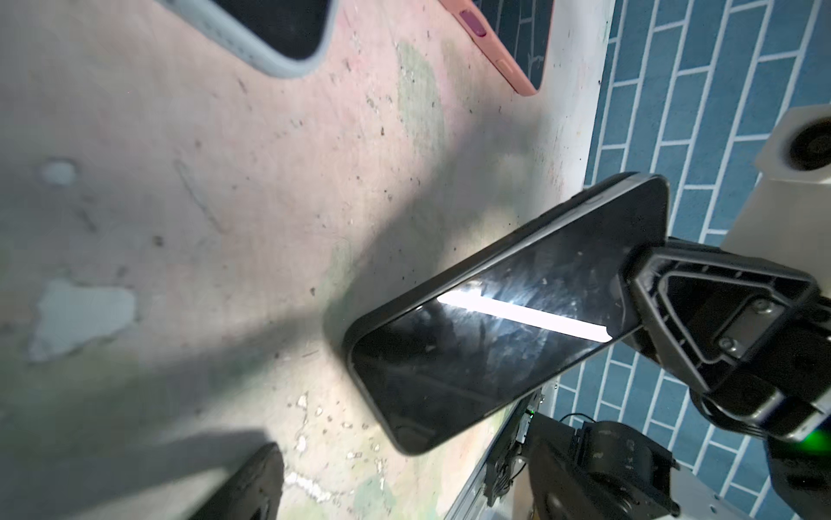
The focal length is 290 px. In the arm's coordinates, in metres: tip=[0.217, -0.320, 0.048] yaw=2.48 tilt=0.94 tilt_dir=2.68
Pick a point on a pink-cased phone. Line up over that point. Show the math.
Pink-cased phone: at (497, 55)
Going straight down, the gripper lands at: (328, 405)
Gap right in the picture ~ 0.116 m
Gap up in the picture ~ 0.139 m
Picture right, in the arm's axes = (cos(yaw), sin(yaw)) = (cos(2.48), sin(2.48)) = (-0.789, 0.614)
Picture up, in the arm's axes = (-sin(yaw), cos(yaw)) = (-0.614, -0.789)
Move = gap right * picture right + gap up * picture up = 0.116 * (-0.789, 0.614) + 0.139 * (-0.614, -0.789) = (-0.177, -0.038) m
Target = tip + move = (0.217, -0.320) + (-0.177, -0.038) = (0.040, -0.358) m
Length of the move = sqrt((-0.177)**2 + (-0.038)**2) = 0.181 m
Lined up before moving (within 0.02 m)? 0.181 >= 0.02, so no
